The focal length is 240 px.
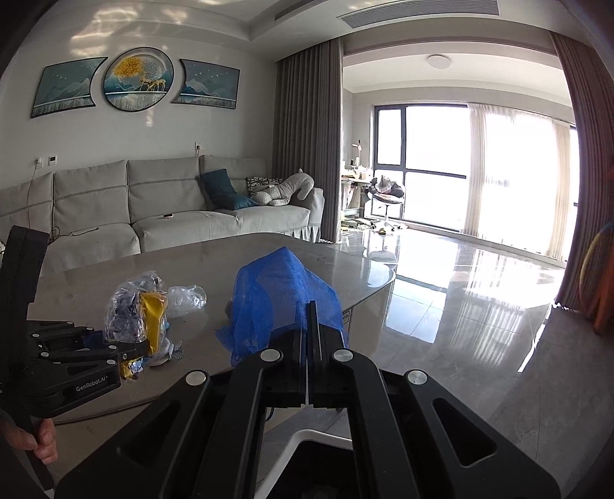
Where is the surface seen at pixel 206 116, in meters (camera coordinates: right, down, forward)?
(-1.080, -1.467, 2.076)

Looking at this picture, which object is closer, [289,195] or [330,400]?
[330,400]

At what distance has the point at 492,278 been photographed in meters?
1.681

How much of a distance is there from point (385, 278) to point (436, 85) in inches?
152.50

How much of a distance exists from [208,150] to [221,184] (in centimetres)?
58.0

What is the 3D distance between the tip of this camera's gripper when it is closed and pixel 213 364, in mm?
232

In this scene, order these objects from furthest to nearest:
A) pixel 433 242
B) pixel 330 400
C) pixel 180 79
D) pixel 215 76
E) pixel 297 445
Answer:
1. pixel 433 242
2. pixel 215 76
3. pixel 180 79
4. pixel 297 445
5. pixel 330 400

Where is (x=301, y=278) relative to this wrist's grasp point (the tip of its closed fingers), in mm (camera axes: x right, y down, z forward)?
(-5, -21, 15)

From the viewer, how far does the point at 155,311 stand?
18.5cm

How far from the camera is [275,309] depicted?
0.119 m

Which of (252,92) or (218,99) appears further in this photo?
(252,92)

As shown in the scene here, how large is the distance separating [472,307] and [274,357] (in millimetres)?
1614

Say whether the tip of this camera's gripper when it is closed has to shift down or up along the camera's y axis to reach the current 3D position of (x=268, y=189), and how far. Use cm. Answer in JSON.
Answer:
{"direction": "up", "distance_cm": 60.7}

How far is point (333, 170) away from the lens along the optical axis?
231.2 cm

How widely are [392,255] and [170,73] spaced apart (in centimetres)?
300.9

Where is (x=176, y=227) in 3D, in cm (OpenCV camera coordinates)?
(-82.3, -15.8, 132.5)

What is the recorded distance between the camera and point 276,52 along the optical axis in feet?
7.024

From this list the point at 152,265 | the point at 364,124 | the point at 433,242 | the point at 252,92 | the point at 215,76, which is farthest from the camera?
the point at 364,124

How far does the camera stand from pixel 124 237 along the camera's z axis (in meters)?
1.109

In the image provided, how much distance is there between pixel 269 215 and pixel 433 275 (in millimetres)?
1451

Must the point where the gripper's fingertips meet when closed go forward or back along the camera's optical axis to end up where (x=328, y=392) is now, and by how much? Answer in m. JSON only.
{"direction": "back", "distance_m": 0.064}

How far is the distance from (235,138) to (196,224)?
1.503 m

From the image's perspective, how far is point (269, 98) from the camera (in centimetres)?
257.4

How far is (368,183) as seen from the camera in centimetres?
344.6

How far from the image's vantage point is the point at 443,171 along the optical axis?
3.165m

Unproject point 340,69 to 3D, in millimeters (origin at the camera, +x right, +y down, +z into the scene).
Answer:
(369, -1975, 1963)

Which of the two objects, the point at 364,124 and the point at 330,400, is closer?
the point at 330,400
